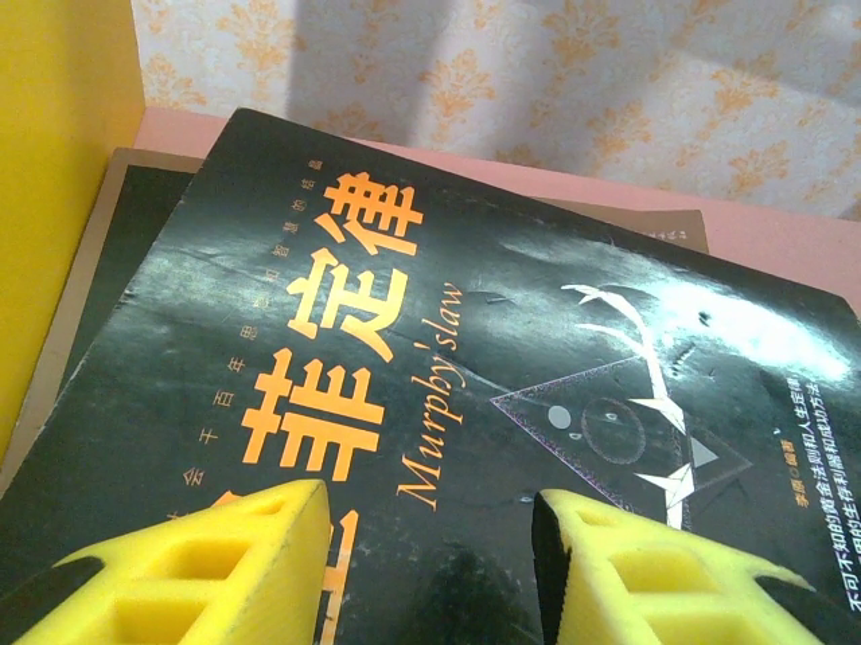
On screen, must the black book seen at x=444, y=363 move down or up to reach the pink board seen at x=807, y=229?
Answer: up
If the brown book seen at x=115, y=222 were slid to the black book seen at x=444, y=363, which way would it move in the image, down or up?
Answer: down
are your jaws left of the pink board seen at x=807, y=229?
Answer: yes
Which lateral side of the fingertips, as seen in the photo, is the brown book seen at x=115, y=222 on?
Answer: left
For a robot that picked up the black book seen at x=444, y=363, which way would it carry it to reach the brown book seen at x=115, y=222, left or right in the frame?
Answer: left
Does sliding the pink board seen at x=807, y=229 across to the brown book seen at x=115, y=222 bring it closer to the camera or take it farther from the camera?
Answer: closer
